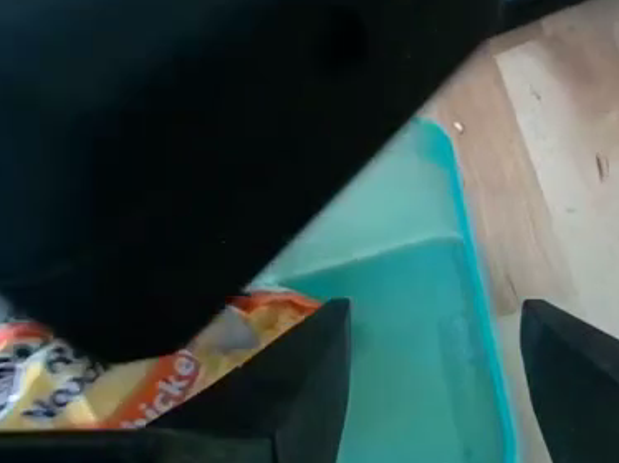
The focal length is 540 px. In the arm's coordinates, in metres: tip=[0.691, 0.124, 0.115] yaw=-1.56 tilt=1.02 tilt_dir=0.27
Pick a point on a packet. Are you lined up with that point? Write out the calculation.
Packet: at (10, 381)
Where the gripper would land if lowered straight down: (530, 435)
Offset right in the picture ~ -0.148 m
Offset up in the picture ~ 0.011 m
Picture right, in the arm's axes = (cos(yaw), sin(yaw)) = (cos(-1.56), sin(-1.56)) = (0.011, -1.000)
Picture up, in the arm's axes = (-sin(yaw), cos(yaw)) = (1.000, 0.011)
Move = offset right * picture right + offset up * picture up = -0.148 * (0.011, -1.000) + 0.011 * (1.000, 0.011) = (0.009, 0.148) m
Target = tip + move = (0.691, 0.124) + (0.009, 0.148) = (0.700, 0.272) m
Length of the move = sqrt(0.009**2 + 0.148**2) = 0.148 m
Lined up (within 0.02 m)? 0.148 >= 0.02, so no
